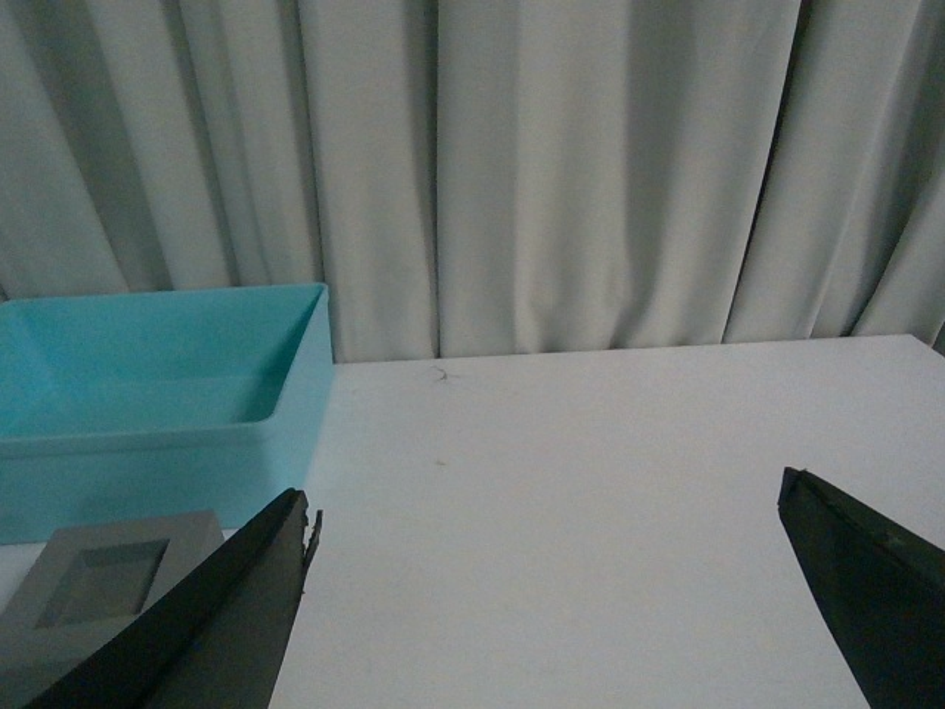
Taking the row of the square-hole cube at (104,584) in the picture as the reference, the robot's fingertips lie above it.
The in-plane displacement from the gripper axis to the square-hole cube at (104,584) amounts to 8.6 in left and 8.1 in down.
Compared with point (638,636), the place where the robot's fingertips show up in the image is higher.
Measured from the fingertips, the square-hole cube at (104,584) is 13.1 in away.
